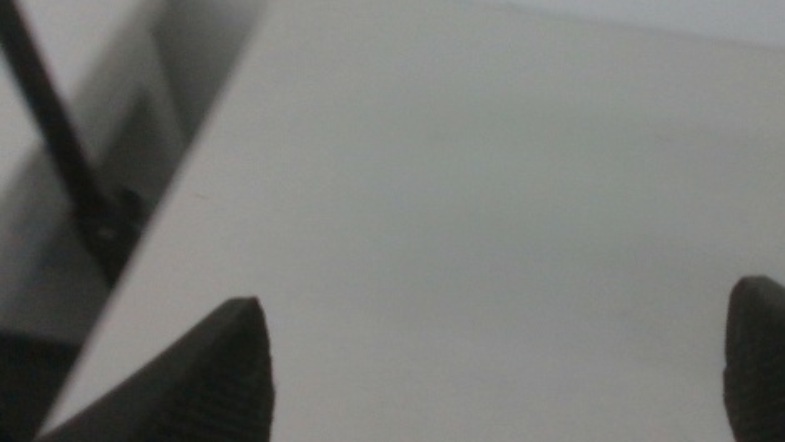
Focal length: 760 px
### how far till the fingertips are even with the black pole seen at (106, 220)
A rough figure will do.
32 cm

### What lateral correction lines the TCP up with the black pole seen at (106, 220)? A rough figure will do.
23 cm left

